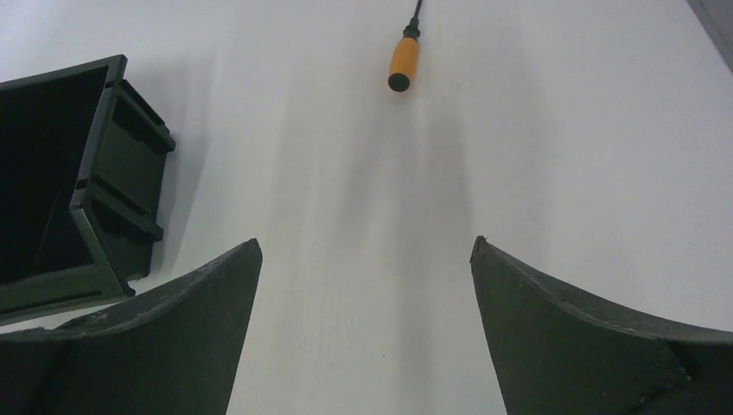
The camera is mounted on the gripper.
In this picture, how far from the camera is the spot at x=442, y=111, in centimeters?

Roughly 30 centimeters.

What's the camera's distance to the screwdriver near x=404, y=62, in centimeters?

The camera is 30 centimeters from the screwdriver near x=404, y=62.

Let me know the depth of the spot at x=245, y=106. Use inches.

13 inches.

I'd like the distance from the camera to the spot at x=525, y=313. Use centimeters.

I'd estimate 10 centimeters.

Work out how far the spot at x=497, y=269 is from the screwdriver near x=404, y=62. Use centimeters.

About 23 centimeters.

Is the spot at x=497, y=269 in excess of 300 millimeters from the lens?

no

